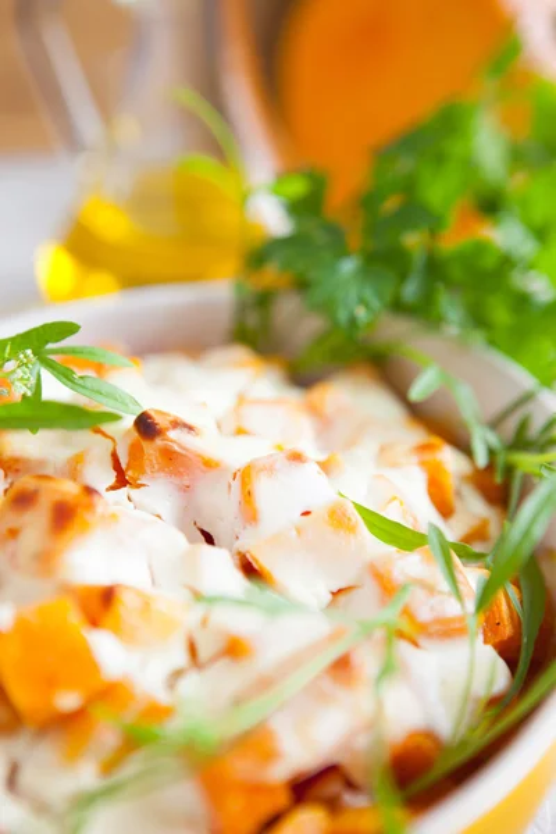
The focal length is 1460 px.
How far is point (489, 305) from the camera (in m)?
0.425
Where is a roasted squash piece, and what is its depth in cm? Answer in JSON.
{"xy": [131, 613], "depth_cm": 28.7}
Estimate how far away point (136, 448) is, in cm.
32.6
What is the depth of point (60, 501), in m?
0.302
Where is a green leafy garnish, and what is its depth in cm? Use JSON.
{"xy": [407, 535], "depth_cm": 31.5}
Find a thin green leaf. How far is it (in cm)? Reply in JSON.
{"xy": [528, 622], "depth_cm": 32.1}
